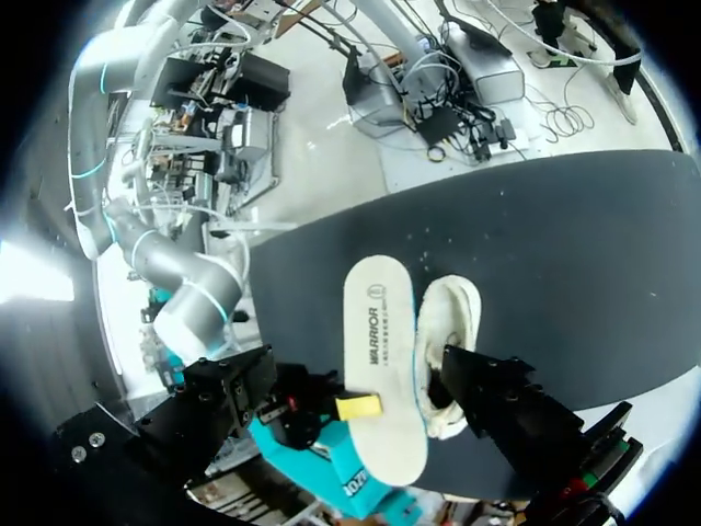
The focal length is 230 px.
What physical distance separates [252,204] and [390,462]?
2.220m

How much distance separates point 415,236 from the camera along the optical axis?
1.112 feet

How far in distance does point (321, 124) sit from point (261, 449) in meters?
1.805

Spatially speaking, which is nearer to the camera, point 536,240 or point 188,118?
point 536,240

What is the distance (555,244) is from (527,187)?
8.4 cm

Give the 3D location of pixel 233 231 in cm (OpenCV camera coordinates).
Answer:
(-74.0, -22.7, 123.8)

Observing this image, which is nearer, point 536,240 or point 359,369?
point 359,369

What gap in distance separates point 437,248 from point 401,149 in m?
0.866

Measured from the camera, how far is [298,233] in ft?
1.636

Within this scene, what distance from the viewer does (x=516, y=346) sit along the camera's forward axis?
0.259 m

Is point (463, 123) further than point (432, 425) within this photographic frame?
Yes

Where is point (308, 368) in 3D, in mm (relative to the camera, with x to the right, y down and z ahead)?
(-122, 246, 531)

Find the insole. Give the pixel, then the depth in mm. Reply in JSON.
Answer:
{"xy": [378, 363], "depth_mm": 190}

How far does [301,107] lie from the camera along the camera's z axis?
1488mm

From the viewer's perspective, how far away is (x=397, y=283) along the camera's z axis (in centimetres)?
18.4

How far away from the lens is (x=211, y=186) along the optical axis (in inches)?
98.51

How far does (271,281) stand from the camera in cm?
58.4

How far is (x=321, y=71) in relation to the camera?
133.6cm
